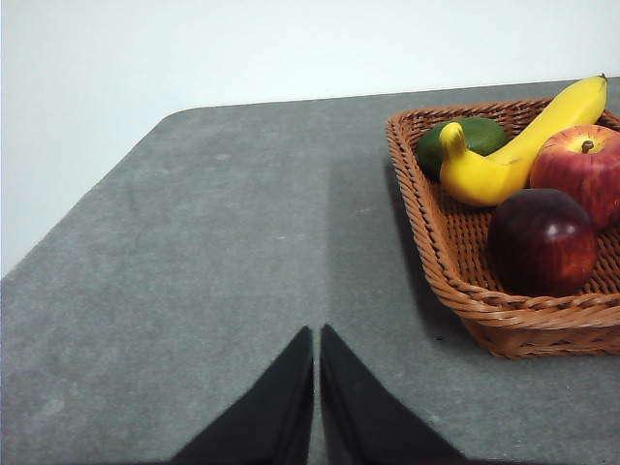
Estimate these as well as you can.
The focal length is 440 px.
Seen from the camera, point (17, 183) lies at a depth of 31 in.
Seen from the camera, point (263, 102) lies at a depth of 28 in.
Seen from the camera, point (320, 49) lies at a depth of 26 in.
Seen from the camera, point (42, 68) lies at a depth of 27 in.
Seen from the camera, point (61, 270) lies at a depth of 14 in.
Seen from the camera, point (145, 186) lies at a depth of 19 in.
